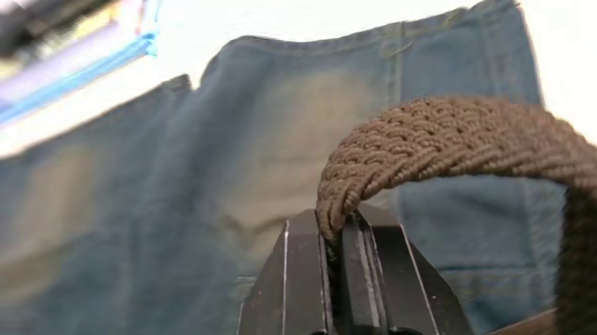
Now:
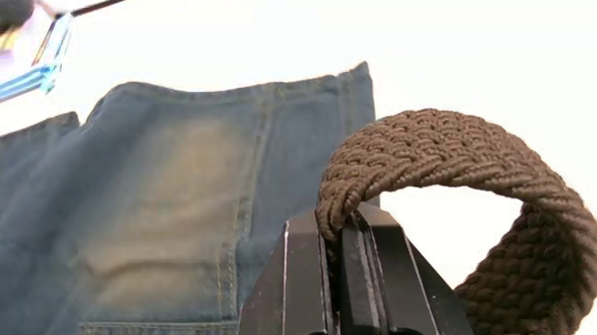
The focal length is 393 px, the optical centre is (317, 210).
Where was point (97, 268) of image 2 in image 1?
[244, 224]
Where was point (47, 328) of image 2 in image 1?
[205, 283]
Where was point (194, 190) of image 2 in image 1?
[328, 143]
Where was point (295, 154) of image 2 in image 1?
[436, 97]
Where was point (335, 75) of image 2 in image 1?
[470, 7]
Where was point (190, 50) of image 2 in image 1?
out of view
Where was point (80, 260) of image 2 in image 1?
[223, 218]
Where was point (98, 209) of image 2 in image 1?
[232, 167]
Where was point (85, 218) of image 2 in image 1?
[221, 177]
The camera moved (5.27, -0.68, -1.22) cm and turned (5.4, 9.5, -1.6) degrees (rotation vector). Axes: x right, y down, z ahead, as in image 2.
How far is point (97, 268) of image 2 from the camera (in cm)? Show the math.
Same point in image 1: (244, 224)
Lens distortion: small
With the camera's turn undone = (244, 224) rotated by (-5.4, -9.5, 1.6) degrees = (172, 260)
Parallax in x = 172 - 97 = 75 px
Pixels from centre = 172 - 317 = -145 px
Depth = (focal length * move right - pixels from centre * move ahead) / parallax = (393 * 5.27 - (-145) * (-1.22)) / 75 = (2071.11 - 176.9) / 75 = 1894.21 / 75 = 25.3 cm
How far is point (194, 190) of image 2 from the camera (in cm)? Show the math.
Same point in image 1: (328, 143)
Lens distortion: small
With the camera's turn undone = (328, 143) rotated by (-5.4, -9.5, 1.6) degrees = (264, 180)
Parallax in x = 264 - 194 = 70 px
Pixels from centre = 264 - 317 = -53 px
Depth = (focal length * move right - pixels from centre * move ahead) / parallax = (393 * 5.27 - (-53) * (-1.22)) / 70 = (2071.11 - 64.66) / 70 = 2006.45 / 70 = 28.7 cm
